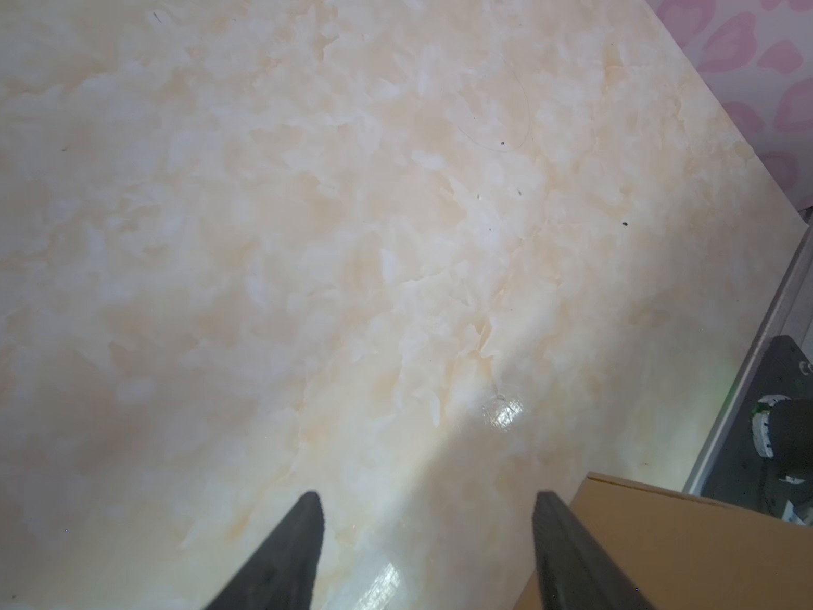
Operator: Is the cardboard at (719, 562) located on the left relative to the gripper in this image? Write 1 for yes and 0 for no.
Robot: 0
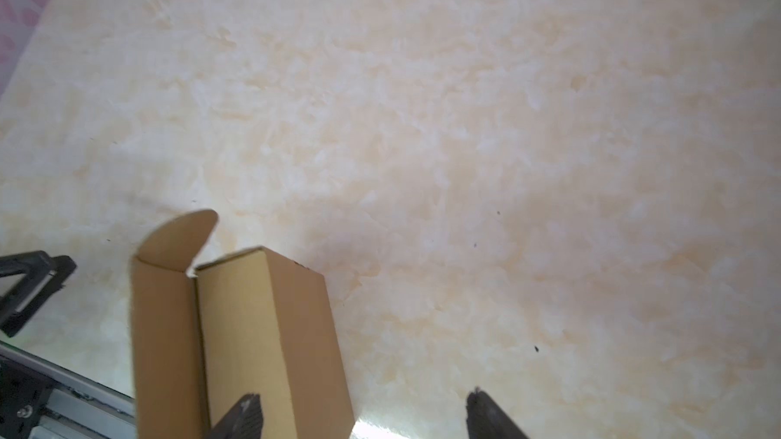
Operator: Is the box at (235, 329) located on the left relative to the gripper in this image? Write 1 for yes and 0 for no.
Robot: 1
